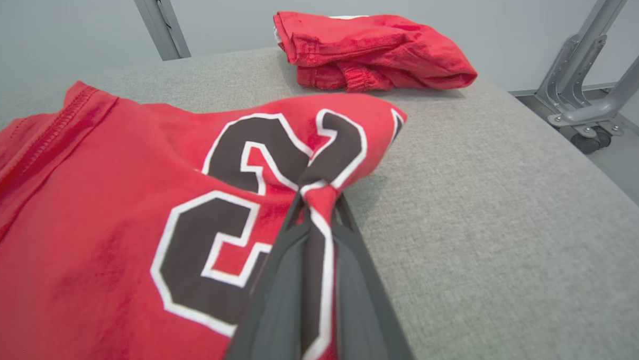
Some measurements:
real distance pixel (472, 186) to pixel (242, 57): 0.271m
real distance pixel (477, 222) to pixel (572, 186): 0.079m
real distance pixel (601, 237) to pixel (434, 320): 0.114m
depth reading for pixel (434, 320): 0.113m
